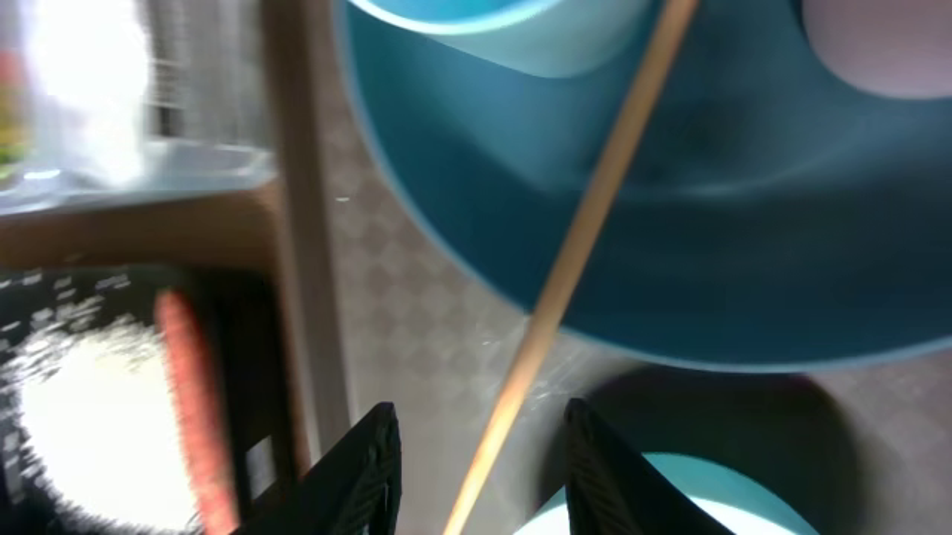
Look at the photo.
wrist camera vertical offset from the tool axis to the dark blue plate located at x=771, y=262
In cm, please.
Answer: 1.3 cm up
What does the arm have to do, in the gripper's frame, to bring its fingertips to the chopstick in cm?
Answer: 3.7 cm right, 5.2 cm up and 5.1 cm forward
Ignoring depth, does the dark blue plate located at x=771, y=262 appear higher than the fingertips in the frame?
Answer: yes
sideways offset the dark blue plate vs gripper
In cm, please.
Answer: 8.8 cm right
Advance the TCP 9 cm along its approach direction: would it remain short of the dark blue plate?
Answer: no
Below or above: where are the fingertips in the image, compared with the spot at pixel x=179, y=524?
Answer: above
